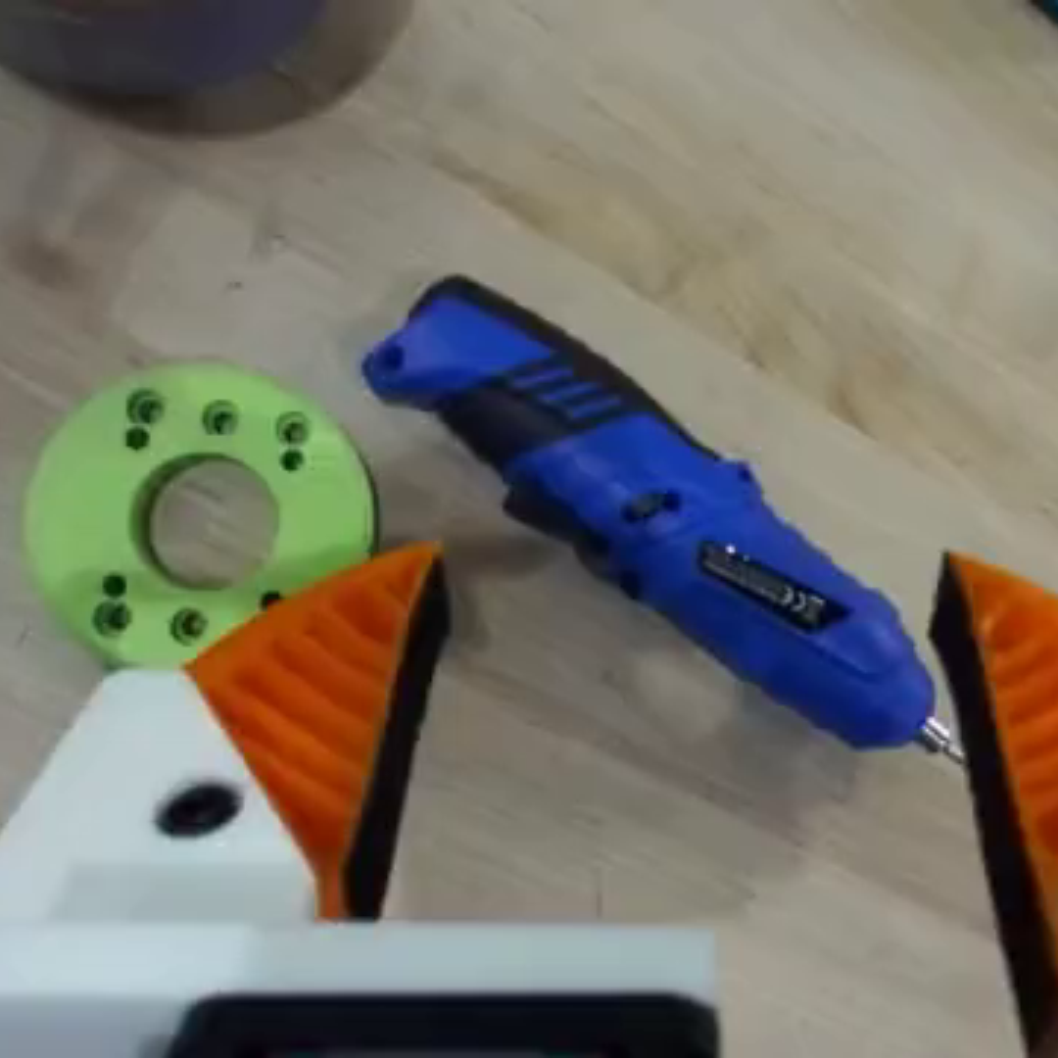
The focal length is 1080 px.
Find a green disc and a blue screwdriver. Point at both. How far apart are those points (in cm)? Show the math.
Green disc: pixel (201, 512), depth ~ 31.7 cm
Blue screwdriver: pixel (668, 545), depth ~ 31.0 cm
Gap in the image plane ~ 13.8 cm
Depth gap = 31.7 - 31.0 = 0.7 cm
Distance = sqrt(gap in the image plane**2 + depth gap**2) = sqrt(13.8**2 + 0.7**2) = 13.8 cm
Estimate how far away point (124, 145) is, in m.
0.319
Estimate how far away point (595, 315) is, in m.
0.356
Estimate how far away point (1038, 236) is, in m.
0.406
